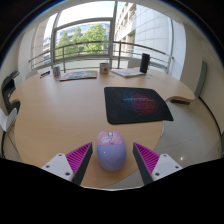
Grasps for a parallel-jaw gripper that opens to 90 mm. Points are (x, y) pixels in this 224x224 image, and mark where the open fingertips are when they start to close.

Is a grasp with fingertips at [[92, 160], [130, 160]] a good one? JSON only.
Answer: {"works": true}

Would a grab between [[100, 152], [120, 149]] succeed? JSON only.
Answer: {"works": false, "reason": "too_narrow"}

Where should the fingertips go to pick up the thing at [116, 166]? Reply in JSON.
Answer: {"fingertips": [[92, 151], [129, 149]]}

